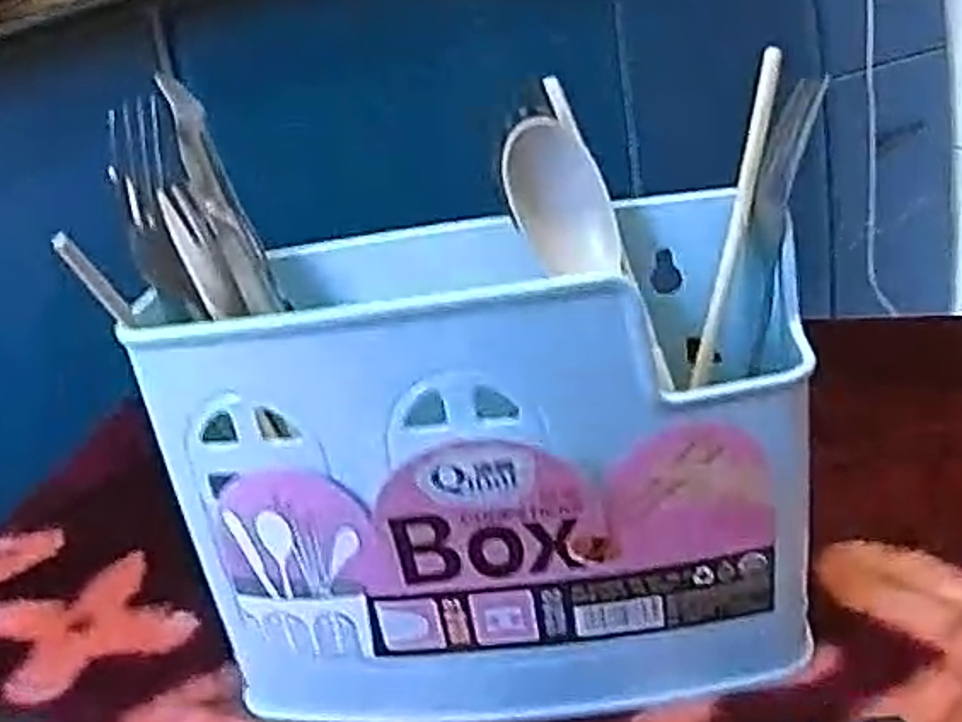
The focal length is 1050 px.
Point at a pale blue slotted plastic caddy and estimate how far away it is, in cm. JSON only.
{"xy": [398, 333], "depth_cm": 26.5}
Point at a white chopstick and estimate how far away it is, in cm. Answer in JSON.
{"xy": [766, 87], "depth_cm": 29.3}
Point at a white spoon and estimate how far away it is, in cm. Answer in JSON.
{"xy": [558, 195], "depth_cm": 29.7}
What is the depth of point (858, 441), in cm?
42.2
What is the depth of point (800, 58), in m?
1.176
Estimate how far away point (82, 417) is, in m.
0.762
